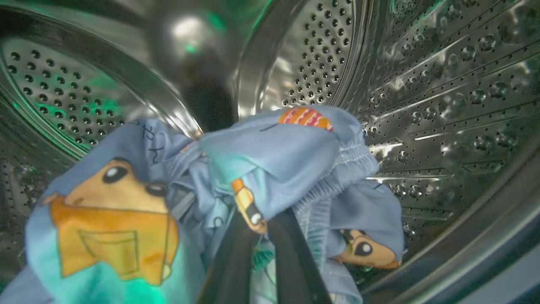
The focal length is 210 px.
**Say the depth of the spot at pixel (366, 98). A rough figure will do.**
Around 28 cm

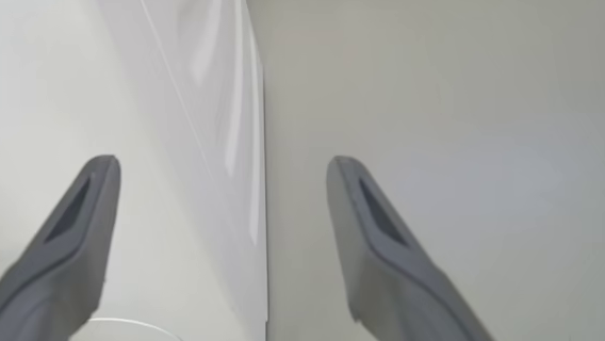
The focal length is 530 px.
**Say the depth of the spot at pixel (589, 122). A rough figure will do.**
Around 60 cm

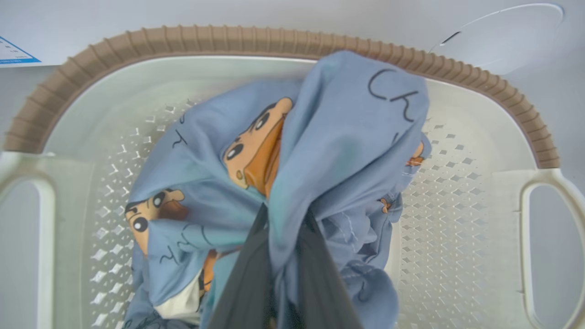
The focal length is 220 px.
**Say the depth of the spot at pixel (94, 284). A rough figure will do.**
Around 12 cm

